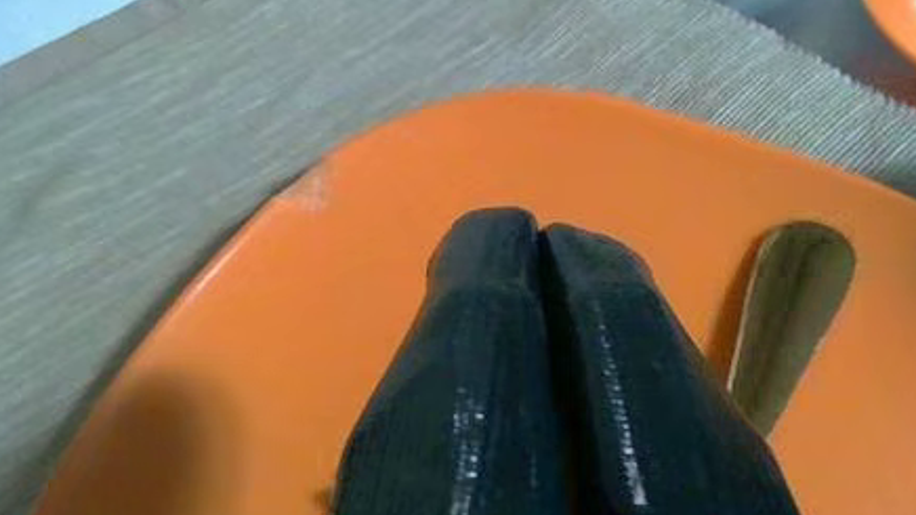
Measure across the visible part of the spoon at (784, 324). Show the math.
True size ≈ 1.6 cm
Edges: (744, 305), (817, 341)
Size in pixels = √((817 − 744)² + (341 − 305)²) = 81 px
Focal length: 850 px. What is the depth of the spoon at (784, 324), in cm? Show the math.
Distance from the camera = focal length × true size ÷ size in pixels = 850 × 1.6 ÷ 81 = 16.8 cm
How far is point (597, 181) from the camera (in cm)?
19.6
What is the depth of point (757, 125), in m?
0.213
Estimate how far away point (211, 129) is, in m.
0.229
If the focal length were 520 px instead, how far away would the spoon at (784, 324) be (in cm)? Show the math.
Distance from the camera = focal length × true size ÷ size in pixels = 520 × 1.6 ÷ 81 = 10.3 cm
